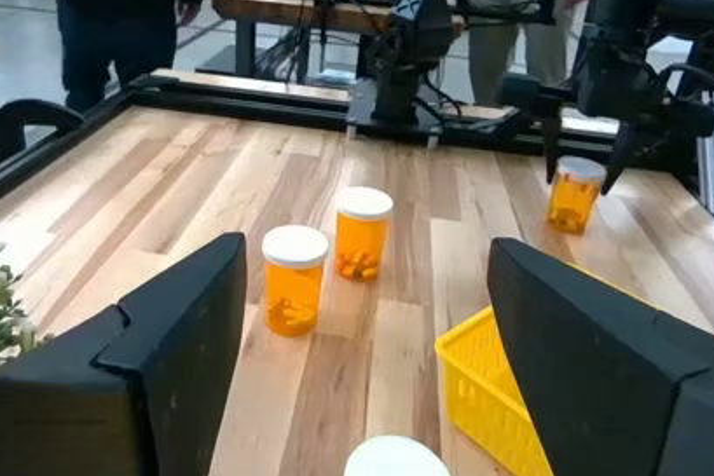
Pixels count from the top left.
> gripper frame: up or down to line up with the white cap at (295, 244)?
down
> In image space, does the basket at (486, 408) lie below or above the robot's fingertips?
below
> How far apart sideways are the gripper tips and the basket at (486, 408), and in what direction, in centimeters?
right: 8
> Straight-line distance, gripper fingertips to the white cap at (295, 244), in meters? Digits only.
0.28
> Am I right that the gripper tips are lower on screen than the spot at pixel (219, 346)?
no
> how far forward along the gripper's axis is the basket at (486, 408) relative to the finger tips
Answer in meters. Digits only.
0.15
